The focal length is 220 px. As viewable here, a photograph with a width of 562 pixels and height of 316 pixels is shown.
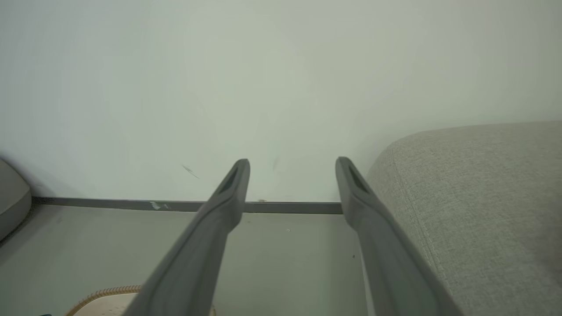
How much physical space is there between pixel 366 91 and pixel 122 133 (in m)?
0.60

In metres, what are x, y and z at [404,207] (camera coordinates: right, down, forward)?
(0.133, 0.054, 0.234)

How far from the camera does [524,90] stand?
348 millimetres

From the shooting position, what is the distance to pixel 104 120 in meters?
0.55

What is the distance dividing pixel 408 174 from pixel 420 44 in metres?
0.23

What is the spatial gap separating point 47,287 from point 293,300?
0.68 metres

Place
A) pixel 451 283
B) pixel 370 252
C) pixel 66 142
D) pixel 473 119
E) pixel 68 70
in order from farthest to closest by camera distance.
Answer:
pixel 66 142 > pixel 68 70 > pixel 473 119 > pixel 451 283 > pixel 370 252

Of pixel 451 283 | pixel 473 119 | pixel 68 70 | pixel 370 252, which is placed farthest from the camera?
pixel 68 70

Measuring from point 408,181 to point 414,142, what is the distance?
0.236 ft

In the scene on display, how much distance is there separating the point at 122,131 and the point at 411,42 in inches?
26.34

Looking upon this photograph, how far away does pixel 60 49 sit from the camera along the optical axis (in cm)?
45.2

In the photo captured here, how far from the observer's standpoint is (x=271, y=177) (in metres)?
0.57

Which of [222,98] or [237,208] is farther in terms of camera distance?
[222,98]

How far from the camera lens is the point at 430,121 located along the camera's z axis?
412 mm

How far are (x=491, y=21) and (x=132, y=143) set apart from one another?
0.78 m

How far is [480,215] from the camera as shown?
0.595ft

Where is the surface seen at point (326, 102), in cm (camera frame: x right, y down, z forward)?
(8.9, -10.5, 42.6)

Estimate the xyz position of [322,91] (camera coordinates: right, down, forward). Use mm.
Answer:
(78, -123, 413)

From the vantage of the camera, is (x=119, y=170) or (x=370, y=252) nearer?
(x=370, y=252)

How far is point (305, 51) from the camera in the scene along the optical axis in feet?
1.24

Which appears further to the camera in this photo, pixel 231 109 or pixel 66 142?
pixel 66 142

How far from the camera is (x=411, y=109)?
405 mm

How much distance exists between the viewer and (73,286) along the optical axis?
557 millimetres
